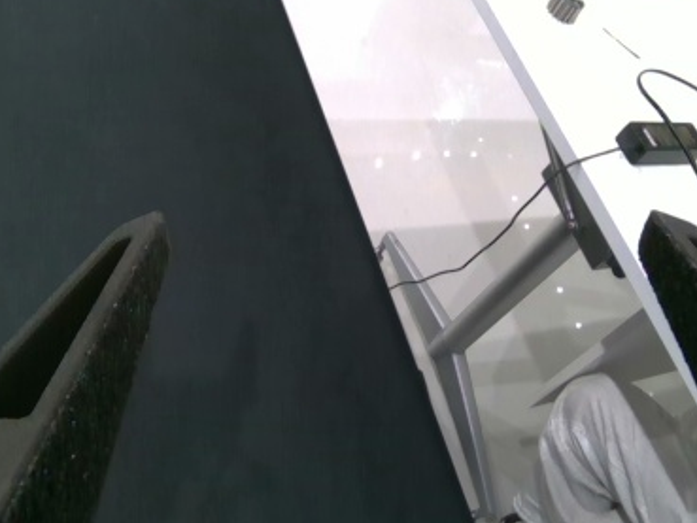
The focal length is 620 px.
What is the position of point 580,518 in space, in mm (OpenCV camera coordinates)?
(348, 385, 915)

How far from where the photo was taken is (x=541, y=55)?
83.9cm

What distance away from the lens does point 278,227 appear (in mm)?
549

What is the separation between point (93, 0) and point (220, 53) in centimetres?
13.8

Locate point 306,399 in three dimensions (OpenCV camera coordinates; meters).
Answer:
(-0.032, 0.107, 0.477)

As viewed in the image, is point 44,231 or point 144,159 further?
point 144,159

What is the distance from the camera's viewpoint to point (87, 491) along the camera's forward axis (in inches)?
3.46

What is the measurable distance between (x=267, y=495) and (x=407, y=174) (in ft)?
4.182

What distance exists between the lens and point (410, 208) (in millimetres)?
1571

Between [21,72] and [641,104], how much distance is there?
76.6cm

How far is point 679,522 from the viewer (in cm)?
77.4

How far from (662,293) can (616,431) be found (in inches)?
32.24

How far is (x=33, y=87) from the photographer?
548 mm

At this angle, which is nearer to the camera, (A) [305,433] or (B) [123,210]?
(A) [305,433]

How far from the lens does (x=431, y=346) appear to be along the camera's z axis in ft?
3.883

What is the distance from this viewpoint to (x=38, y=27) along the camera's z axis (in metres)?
0.585

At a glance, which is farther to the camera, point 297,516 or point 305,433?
point 305,433

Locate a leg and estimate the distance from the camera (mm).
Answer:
(605, 448), 853 mm
